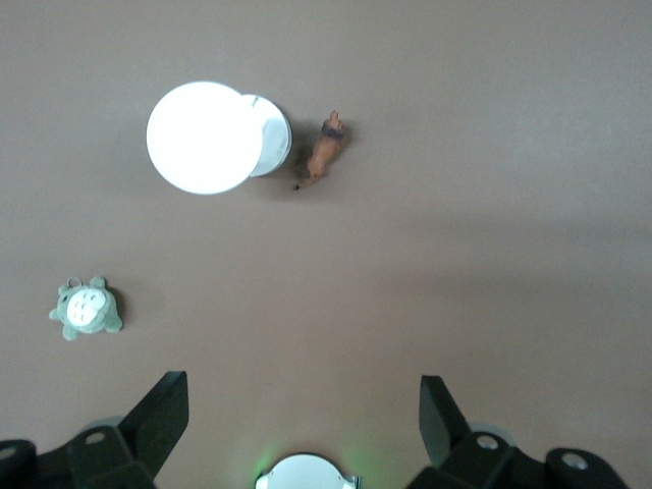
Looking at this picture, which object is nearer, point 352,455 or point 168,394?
point 168,394

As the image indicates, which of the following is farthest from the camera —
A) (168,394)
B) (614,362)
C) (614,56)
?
(614,362)

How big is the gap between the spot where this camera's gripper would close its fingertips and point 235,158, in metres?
0.302

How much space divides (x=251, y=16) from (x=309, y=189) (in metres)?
0.269

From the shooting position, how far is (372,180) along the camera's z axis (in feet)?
2.054

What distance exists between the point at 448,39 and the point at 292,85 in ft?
0.787

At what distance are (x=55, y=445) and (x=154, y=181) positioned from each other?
563mm

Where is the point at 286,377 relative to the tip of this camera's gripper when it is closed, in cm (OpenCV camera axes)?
(-6.6, 16.8, 54.1)

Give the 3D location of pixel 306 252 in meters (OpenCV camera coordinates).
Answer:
(-0.038, 0.005, 0.655)

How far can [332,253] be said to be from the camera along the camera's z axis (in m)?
0.653

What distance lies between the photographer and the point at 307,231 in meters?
0.648

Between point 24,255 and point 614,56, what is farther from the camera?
point 24,255

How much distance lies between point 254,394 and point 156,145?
491 mm

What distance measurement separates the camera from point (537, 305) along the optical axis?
0.657 meters

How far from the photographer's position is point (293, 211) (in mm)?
642

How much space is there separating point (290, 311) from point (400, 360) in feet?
0.690

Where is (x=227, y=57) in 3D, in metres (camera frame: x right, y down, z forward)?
(-0.154, -0.290, 0.595)

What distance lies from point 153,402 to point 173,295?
1.960 ft

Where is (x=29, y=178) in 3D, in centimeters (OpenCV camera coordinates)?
(-49.7, -11.6, 64.7)

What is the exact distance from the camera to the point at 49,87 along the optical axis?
615 millimetres

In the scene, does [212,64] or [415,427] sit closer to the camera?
[212,64]

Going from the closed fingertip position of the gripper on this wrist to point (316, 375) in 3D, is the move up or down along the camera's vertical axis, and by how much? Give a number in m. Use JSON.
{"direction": "down", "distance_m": 0.163}

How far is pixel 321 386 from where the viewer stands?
27.81 inches

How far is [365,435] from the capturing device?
2.377 feet

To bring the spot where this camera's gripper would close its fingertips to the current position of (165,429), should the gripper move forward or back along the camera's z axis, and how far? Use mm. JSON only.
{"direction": "back", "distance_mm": 33}

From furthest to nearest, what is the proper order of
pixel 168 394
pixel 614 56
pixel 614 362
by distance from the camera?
pixel 614 362 → pixel 614 56 → pixel 168 394

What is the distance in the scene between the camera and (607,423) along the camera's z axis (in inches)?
27.45
